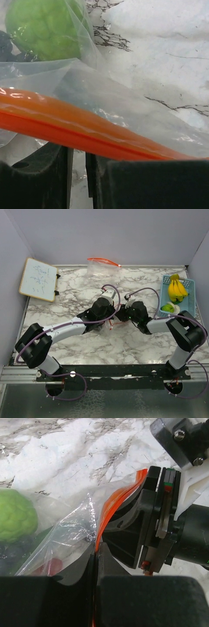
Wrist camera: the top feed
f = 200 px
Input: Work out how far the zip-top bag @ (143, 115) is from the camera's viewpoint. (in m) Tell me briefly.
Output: The zip-top bag @ (143, 115) sits about 0.172 m away.
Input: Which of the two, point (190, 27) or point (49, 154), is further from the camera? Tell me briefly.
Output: point (190, 27)
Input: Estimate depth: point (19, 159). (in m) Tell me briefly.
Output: Roughly 0.202 m from the viewpoint.
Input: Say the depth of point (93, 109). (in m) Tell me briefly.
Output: 0.177 m from the camera.
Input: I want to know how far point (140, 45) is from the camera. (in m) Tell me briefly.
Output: Its depth is about 0.192 m.
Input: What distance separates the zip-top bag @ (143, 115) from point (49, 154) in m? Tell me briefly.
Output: ~0.105 m
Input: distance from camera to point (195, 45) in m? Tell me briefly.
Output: Roughly 0.178 m from the viewpoint.
